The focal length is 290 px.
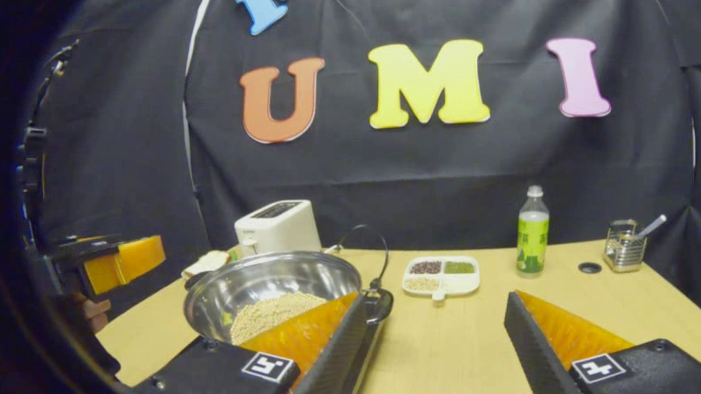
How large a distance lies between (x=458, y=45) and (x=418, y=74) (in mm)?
168

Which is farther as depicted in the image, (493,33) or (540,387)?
(493,33)

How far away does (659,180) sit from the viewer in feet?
1.62

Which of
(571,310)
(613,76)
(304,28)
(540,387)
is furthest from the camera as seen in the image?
(304,28)

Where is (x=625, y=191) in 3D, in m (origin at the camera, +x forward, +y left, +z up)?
(0.567, -0.828, 0.011)

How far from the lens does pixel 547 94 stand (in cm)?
62.8

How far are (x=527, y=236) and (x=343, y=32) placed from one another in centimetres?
84.2

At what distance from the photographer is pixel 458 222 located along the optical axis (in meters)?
0.79

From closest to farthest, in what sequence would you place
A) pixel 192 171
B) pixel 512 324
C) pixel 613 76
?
pixel 512 324 < pixel 613 76 < pixel 192 171

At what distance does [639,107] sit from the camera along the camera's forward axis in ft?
1.60

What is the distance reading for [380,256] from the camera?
28.58 inches

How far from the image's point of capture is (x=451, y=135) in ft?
2.50

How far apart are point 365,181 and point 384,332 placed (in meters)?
0.54

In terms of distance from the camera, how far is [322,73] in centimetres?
82.3

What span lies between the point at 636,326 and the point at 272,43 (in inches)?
49.63

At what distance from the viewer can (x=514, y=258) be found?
1.912ft

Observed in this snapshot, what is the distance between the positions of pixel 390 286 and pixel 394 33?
2.686ft

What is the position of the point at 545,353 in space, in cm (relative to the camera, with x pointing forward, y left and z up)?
(6.7, -6.1, -6.4)

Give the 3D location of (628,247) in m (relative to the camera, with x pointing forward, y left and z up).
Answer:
(0.359, -0.544, -0.129)

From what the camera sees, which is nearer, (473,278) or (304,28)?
(473,278)

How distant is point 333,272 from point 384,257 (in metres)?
0.27

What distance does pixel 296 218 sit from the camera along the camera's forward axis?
2.241 ft
